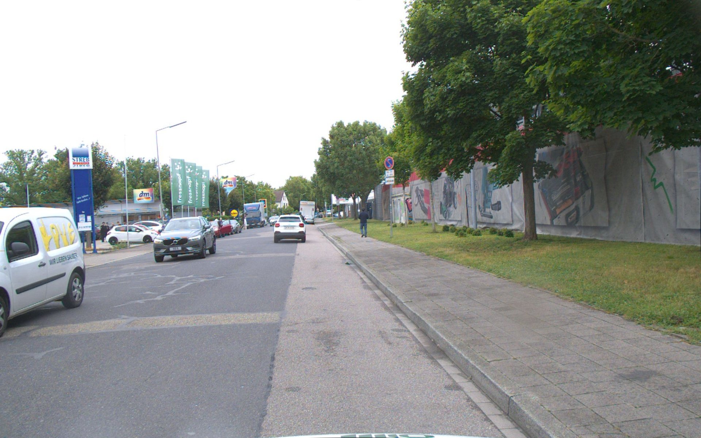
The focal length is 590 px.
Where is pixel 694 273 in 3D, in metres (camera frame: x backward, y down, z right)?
(-8.94, 0.84, 5.14)

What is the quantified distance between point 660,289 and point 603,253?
199 inches

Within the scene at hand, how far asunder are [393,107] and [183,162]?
2911cm

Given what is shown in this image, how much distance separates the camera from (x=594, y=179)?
18.1 m

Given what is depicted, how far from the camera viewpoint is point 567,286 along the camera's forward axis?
893 centimetres

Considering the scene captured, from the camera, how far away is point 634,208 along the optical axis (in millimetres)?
16174

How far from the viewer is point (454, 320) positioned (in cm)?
768

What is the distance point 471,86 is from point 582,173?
237 inches

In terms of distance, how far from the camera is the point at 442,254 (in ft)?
55.4

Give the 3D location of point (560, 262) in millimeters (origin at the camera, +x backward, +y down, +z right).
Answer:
(-11830, 905, 4102)

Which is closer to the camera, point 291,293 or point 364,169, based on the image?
point 291,293

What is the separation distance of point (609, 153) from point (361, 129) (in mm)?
43854

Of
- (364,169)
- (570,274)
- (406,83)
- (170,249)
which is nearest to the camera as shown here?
(570,274)

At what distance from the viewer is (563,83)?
29.5 ft

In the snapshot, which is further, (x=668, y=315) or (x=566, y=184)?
(x=566, y=184)

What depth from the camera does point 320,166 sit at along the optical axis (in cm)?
6105

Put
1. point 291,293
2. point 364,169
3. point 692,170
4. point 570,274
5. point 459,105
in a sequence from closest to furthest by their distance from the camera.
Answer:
point 570,274
point 291,293
point 692,170
point 459,105
point 364,169

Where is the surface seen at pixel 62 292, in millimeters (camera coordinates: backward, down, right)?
(-10198, 1278, -5071)

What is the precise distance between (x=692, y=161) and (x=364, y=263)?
8.67 metres

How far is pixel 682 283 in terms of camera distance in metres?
8.17

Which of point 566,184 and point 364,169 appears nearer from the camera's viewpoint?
point 566,184

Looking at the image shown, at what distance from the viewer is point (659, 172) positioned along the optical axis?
49.3 ft

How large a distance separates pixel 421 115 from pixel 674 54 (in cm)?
978
